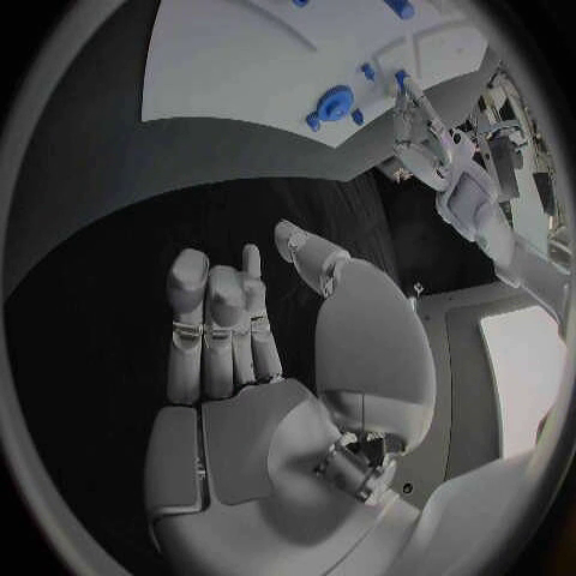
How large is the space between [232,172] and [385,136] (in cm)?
45.0

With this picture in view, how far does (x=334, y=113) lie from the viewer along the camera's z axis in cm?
18.2

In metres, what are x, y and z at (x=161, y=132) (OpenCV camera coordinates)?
(-0.135, -0.138, 0.116)

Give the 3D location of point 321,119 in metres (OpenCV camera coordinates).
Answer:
(0.060, -0.215, 0.200)

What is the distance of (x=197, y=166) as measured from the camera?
20.6 cm

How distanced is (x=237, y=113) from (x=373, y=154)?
557 mm

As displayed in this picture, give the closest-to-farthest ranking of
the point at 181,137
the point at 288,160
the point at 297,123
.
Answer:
the point at 181,137
the point at 297,123
the point at 288,160

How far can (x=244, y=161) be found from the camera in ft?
0.859

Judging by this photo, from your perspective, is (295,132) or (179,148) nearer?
(179,148)

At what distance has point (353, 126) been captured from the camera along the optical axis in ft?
0.860

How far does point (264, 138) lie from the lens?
0.225 meters

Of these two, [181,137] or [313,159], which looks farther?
[313,159]

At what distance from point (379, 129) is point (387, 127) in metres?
0.026

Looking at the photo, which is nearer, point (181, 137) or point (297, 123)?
point (181, 137)

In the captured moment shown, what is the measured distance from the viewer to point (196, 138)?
0.511 ft

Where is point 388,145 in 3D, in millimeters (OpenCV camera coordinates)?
(370, -401, 414)

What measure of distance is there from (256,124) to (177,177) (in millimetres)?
137

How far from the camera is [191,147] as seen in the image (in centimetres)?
16.4

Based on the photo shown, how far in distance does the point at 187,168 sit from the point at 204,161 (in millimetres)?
28

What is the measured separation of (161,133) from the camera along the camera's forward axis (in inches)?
4.60

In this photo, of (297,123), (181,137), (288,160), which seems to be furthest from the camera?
(288,160)

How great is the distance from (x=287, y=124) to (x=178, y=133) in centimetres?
16.2

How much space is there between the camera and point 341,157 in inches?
16.78
